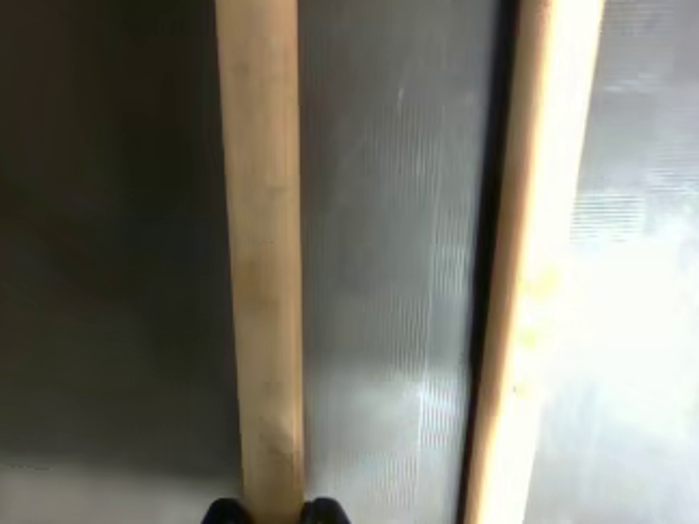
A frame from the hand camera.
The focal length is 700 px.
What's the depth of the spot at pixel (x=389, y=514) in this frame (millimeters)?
Approximately 110 millimeters.
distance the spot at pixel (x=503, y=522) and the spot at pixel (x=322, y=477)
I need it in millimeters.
Approximately 28 millimeters.
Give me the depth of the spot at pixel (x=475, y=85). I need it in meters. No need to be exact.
Approximately 0.09 meters.
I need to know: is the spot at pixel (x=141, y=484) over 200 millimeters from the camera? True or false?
False.
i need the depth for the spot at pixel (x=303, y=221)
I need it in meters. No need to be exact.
Approximately 0.09 meters.
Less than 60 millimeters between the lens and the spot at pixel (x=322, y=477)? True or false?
False.
